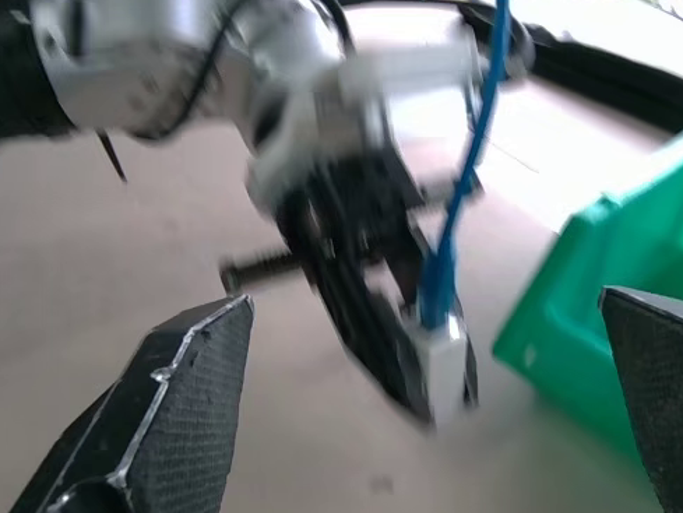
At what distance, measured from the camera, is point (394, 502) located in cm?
20.3

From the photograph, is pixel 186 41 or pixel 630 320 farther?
pixel 186 41

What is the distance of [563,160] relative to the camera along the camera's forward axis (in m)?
0.42

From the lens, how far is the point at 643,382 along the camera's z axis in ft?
0.28

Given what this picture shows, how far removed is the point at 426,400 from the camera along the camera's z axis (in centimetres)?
17.1

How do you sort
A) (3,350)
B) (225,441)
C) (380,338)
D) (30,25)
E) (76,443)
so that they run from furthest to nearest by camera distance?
(3,350) > (30,25) > (380,338) > (225,441) > (76,443)

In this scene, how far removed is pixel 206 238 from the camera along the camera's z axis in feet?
1.09

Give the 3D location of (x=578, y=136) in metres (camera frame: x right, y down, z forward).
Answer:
(0.200, -0.101, 0.449)

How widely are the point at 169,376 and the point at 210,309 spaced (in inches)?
0.90

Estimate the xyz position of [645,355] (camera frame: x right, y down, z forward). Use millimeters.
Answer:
(48, 16, 84)

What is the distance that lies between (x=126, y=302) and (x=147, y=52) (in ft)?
0.43

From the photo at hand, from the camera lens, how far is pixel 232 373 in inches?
3.64

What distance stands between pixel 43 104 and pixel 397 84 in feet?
0.52

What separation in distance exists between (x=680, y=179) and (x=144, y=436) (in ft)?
0.89

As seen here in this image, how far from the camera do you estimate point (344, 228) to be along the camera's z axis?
7.37 inches

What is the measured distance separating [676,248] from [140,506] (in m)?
0.32

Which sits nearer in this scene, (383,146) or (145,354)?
(145,354)

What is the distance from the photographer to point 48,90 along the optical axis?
0.23m

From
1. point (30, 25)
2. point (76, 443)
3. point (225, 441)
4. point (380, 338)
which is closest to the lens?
point (76, 443)

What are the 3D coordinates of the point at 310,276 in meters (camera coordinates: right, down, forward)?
(-0.011, 0.007, 0.203)

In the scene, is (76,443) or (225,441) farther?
(225,441)

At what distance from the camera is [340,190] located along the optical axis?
0.618 feet

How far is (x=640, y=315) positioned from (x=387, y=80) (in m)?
0.10
